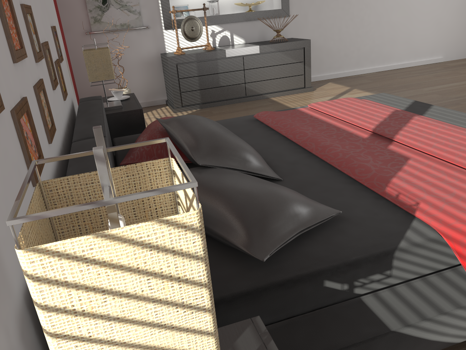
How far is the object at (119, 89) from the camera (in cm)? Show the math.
Opposite edges: (111, 89), (125, 89)
Real size ≈ 11.4 cm
Apparent size = 125 − 111 = 14 px
Focal length ≈ 400 px
Distance = focal length × real size / apparent size = 400 × 11.4 / 14 = 325.7 cm
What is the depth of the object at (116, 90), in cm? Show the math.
Opposite edges: (108, 89), (124, 90)
Real size ≈ 12.8 cm
Apparent size = √((124 − 108)² + (90 − 89)²) = 16 px
Distance = focal length × real size / apparent size = 400 × 12.8 / 16 = 320.0 cm
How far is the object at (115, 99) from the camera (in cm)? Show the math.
Opposite edges: (107, 99), (129, 96)
Real size ≈ 18.3 cm
Apparent size = √((129 − 107)² + (99 − 96)²) = 22 px
Distance = focal length × real size / apparent size = 400 × 18.3 / 22 = 332.7 cm
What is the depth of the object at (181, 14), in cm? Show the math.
Opposite edges: (175, 14), (189, 12)
Real size ≈ 17.3 cm
Apparent size = √((189 − 175)² + (14 − 12)²) = 14 px
Distance = focal length × real size / apparent size = 400 × 17.3 / 14 = 494.3 cm
